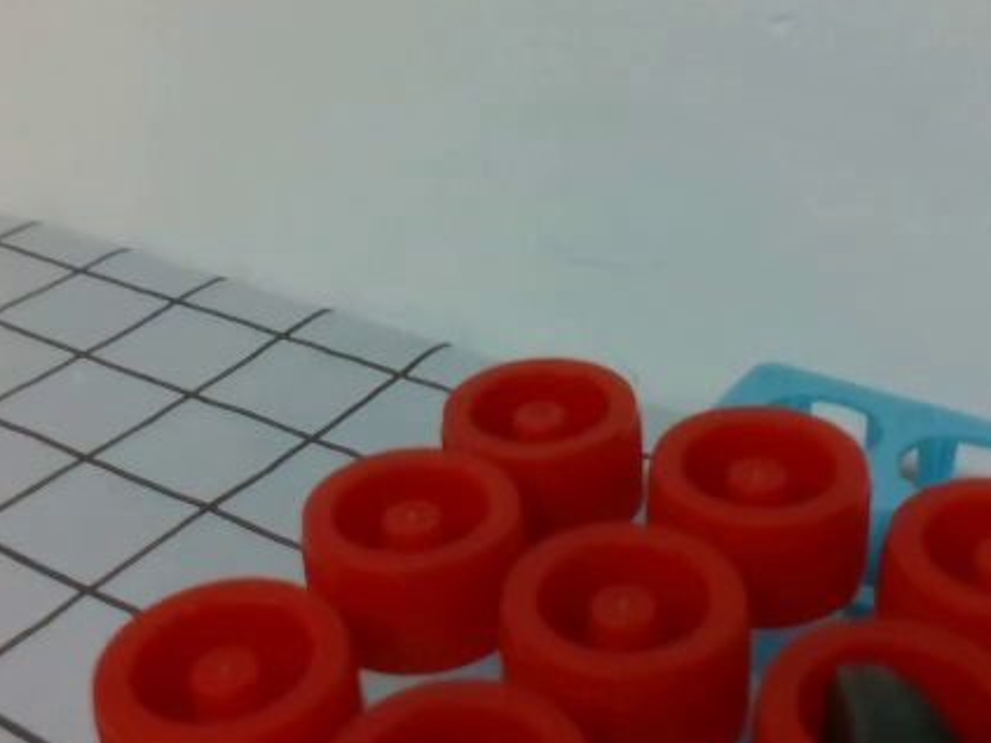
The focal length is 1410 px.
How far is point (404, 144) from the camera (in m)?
0.380
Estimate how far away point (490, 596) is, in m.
0.171
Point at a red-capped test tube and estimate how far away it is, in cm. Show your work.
Pixel: (415, 540)
Opposite edges: (314, 591), (523, 546)
Size in the image = sqrt((523 - 314)**2 + (591 - 546)**2) = 214 px
Actual size ~ 2.6 cm
Distance = focal length * actual size / size in the image = 1410 * 2.6 / 214 = 17.1 cm
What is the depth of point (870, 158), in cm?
30.6
